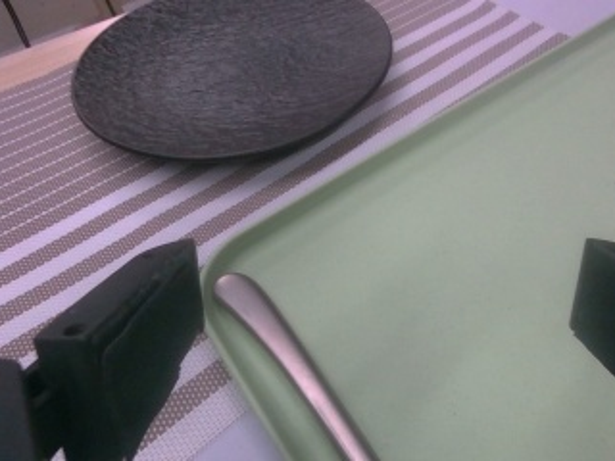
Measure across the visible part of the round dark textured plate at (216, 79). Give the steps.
Actual span ≈ 19.6 cm
Edges: (73, 79), (381, 79)
Apparent span = 381 - 73 = 308 px
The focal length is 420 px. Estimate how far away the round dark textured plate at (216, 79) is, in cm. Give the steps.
Depth = focal length × actual span / apparent span = 420 × 19.6 / 308 = 26.7 cm
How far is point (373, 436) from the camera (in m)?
0.158
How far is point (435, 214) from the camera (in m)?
0.215
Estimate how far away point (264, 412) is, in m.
0.154
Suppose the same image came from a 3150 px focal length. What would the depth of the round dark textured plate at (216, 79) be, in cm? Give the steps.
Depth = focal length × actual span / apparent span = 3150 × 19.6 / 308 = 200.5 cm
